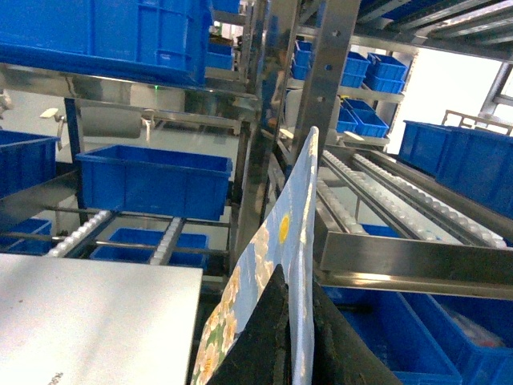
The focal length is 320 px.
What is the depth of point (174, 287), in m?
0.599
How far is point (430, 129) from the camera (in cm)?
115.4
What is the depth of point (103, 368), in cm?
43.7
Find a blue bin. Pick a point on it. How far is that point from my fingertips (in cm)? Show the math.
Where the fingertips would meet: pixel (291, 272), depth ≈ 10.1 cm
Blue bin: pixel (127, 178), depth ≈ 98.4 cm
Ahead = object depth - fingertip depth = 98.4 - 10.1 = 88.3 cm
Right of the fingertips ≈ -42.5 cm
Down from the fingertips ≈ -8.8 cm
Distance = √(ahead² + right² + down²) = √(88.3² + (-42.5)² + (-8.8)²) = 98.4 cm
